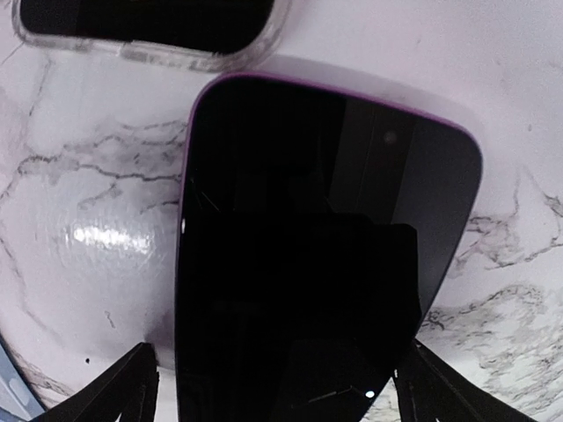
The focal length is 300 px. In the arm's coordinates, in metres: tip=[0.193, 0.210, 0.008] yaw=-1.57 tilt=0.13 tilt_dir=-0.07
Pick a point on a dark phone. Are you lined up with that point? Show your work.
Dark phone: pixel (222, 26)
Spot straight below the gripper: (277, 362)
Offset right in the picture: about -0.011 m
Offset up in the picture: about 0.100 m
Picture right, in the arm's axes = (cos(yaw), sin(yaw)) = (cos(-1.57), sin(-1.57)) = (0.001, -1.000)
Picture up, in the arm's axes = (-sin(yaw), cos(yaw)) = (1.000, 0.001)
Move = offset right * picture right + offset up * picture up = -0.011 * (0.001, -1.000) + 0.100 * (1.000, 0.001) = (0.100, 0.011) m
Goal = tip + move = (0.193, 0.210) + (0.100, 0.011) = (0.293, 0.221) m
Length of the move = sqrt(0.100^2 + 0.011^2) = 0.101 m
Lined up (within 0.02 m)? 0.101 >= 0.02, so no
